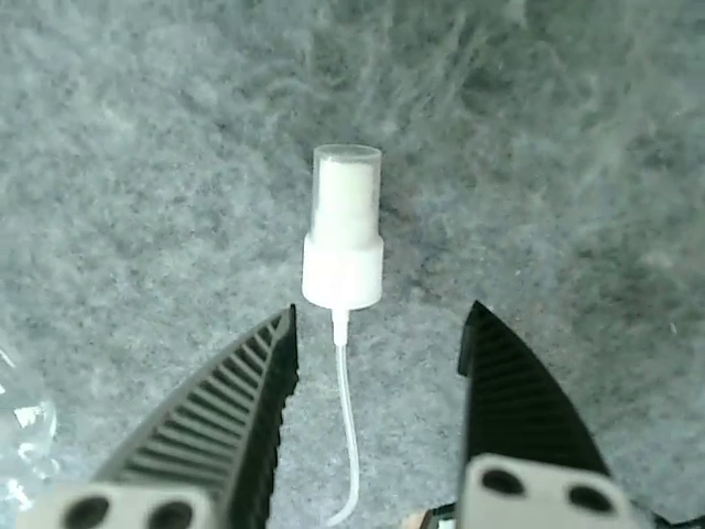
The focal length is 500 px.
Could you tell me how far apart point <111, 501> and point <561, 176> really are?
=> 14.2cm.
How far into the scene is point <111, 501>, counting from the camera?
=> 7.2cm.
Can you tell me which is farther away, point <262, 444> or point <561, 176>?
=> Point <561, 176>.
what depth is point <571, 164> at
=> 15.2cm.
